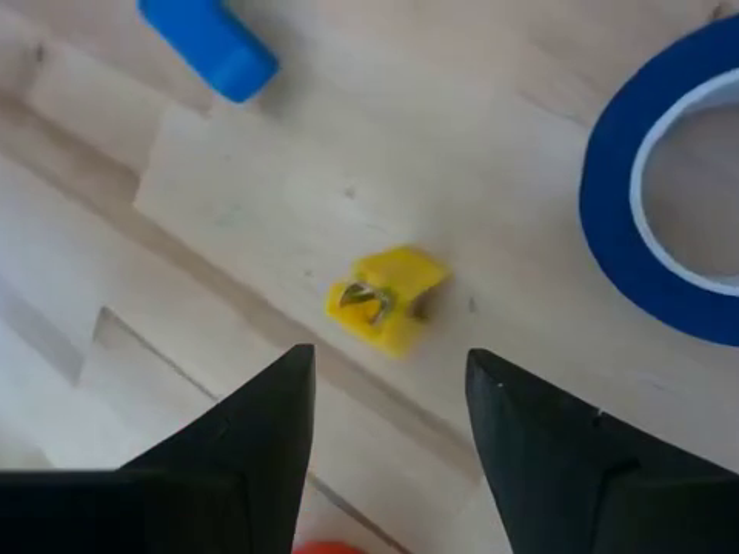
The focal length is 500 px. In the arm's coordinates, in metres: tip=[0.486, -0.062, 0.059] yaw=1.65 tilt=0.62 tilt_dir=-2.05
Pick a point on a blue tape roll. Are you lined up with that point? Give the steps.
Blue tape roll: pixel (727, 183)
Where the gripper would land if lowered straight down: (448, 346)
Offset right in the picture ≈ 0.062 m
Offset up in the picture ≈ 0.040 m
Picture right, in the arm's axes = (cos(yaw), sin(yaw)) = (cos(1.65), sin(1.65)) = (-0.079, 0.997)
Picture up, in the arm's axes = (-sin(yaw), cos(yaw)) = (-0.997, -0.079)
Move = offset right × picture right + offset up × picture up = 0.062 × (-0.079, 0.997) + 0.040 × (-0.997, -0.079) = (-0.045, 0.059) m
New position = tip + move = (0.486, -0.062) + (-0.045, 0.059) = (0.441, -0.003) m
Length of the move = √((-0.045)² + 0.059²) = 0.074 m
Lined up (within 0.02 m)? 0.074 ≥ 0.02, so no
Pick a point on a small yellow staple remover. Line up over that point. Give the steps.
Small yellow staple remover: pixel (385, 297)
Where the gripper would land if lowered straight down: (448, 346)
Offset right in the picture ≈ -0.005 m
Offset up in the picture ≈ 0.015 m
Picture right, in the arm's axes = (cos(yaw), sin(yaw)) = (cos(1.65), sin(1.65)) = (-0.079, 0.997)
Picture up, in the arm's axes = (-sin(yaw), cos(yaw)) = (-0.997, -0.079)
Move = offset right × picture right + offset up × picture up = -0.005 × (-0.079, 0.997) + 0.015 × (-0.997, -0.079) = (-0.015, -0.006) m
New position = tip + move = (0.486, -0.062) + (-0.015, -0.006) = (0.471, -0.068) m
Length of the move = √((-0.015)² + (-0.006)²) = 0.016 m
Lined up before the move (within 0.02 m)? 0.016 < 0.02, so yes
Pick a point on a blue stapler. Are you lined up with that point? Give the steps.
Blue stapler: pixel (208, 45)
Where the gripper would land if lowered straight down: (448, 346)
Offset right in the picture ≈ -0.056 m
Offset up in the picture ≈ 0.083 m
Picture right, in the arm's axes = (cos(yaw), sin(yaw)) = (cos(1.65), sin(1.65)) = (-0.079, 0.997)
Picture up, in the arm's axes = (-sin(yaw), cos(yaw)) = (-0.997, -0.079)
Move = offset right × picture right + offset up × picture up = -0.056 × (-0.079, 0.997) + 0.083 × (-0.997, -0.079) = (-0.078, -0.062) m
New position = tip + move = (0.486, -0.062) + (-0.078, -0.062) = (0.408, -0.124) m
Length of the move = √((-0.078)² + (-0.062)²) = 0.100 m
Lined up (within 0.02 m)? 0.100 ≥ 0.02, so no
